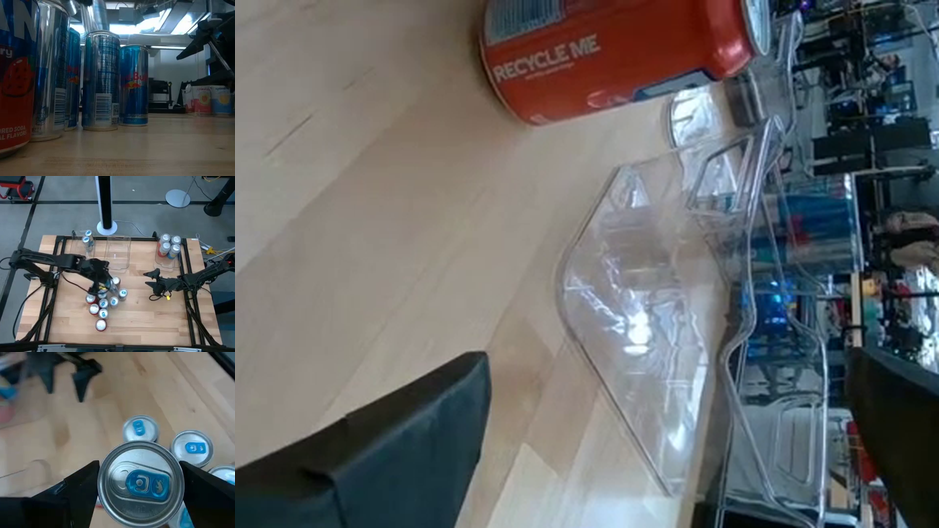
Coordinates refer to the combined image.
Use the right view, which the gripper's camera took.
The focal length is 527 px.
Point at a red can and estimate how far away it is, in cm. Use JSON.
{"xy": [620, 50], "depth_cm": 22.7}
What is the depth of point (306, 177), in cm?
17.3
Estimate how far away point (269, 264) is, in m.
0.161
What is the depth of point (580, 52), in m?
0.233
